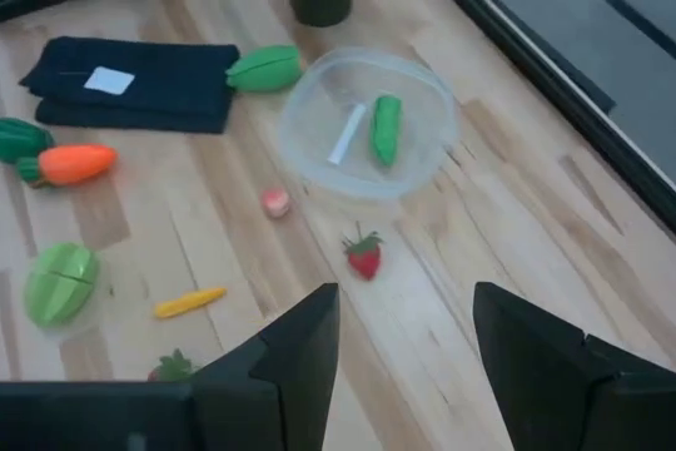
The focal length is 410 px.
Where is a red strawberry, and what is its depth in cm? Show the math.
Location: (363, 251)
Endpoints: (348, 261), (379, 253)
Size in pixels = sqrt((379 - 348)**2 + (261 - 253)**2) = 32 px
True size ~ 3.1 cm
Distance from the camera = focal length * true size / size in pixels = 410 * 3.1 / 32 = 39.7 cm
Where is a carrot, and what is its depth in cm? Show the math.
Location: (65, 164)
Endpoints: (65, 145), (68, 182)
Size in pixels = sqrt((68 - 65)**2 + (182 - 145)**2) = 37 px
True size ~ 3.9 cm
Distance from the camera = focal length * true size / size in pixels = 410 * 3.9 / 37 = 43.2 cm
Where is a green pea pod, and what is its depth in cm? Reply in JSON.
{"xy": [386, 125], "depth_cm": 43.3}
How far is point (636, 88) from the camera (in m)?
1.699
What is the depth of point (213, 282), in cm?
39.9
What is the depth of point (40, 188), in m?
0.438
